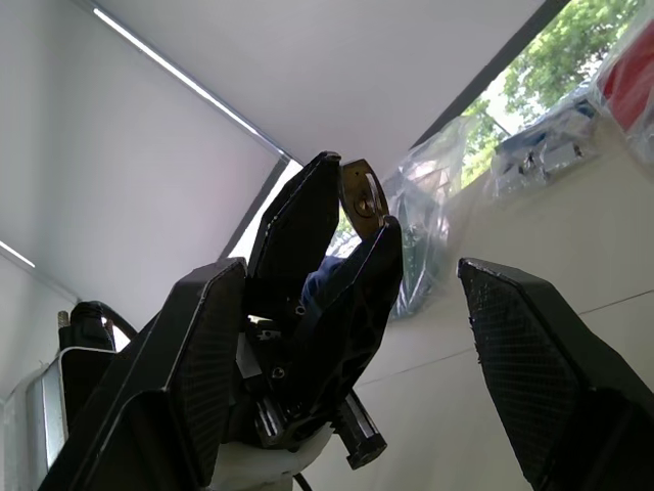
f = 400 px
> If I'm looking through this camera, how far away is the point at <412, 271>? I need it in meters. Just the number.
0.556
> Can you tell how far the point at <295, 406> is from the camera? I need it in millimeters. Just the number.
129
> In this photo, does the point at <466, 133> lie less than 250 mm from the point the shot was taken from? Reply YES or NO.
NO.
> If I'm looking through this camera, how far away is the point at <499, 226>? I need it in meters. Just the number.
0.493
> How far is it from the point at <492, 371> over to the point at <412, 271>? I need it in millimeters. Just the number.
478
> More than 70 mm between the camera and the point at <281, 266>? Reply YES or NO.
YES.
